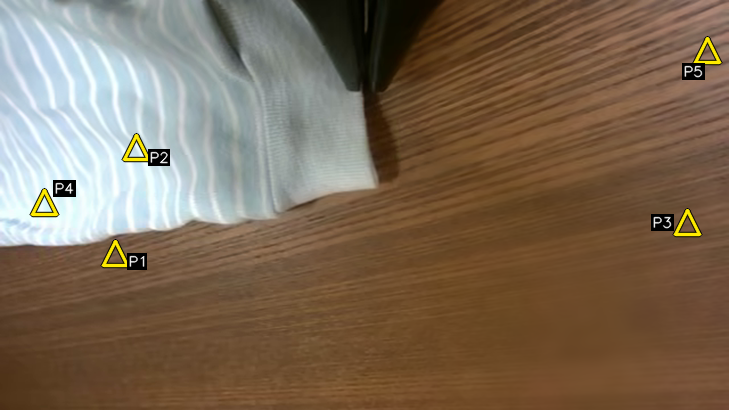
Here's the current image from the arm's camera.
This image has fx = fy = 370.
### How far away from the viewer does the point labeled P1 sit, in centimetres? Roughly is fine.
17

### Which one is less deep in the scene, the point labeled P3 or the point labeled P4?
point labeled P3

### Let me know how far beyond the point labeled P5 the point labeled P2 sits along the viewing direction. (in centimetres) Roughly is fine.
7

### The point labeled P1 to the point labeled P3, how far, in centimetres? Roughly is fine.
21

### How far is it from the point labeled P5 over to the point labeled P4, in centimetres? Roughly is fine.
25

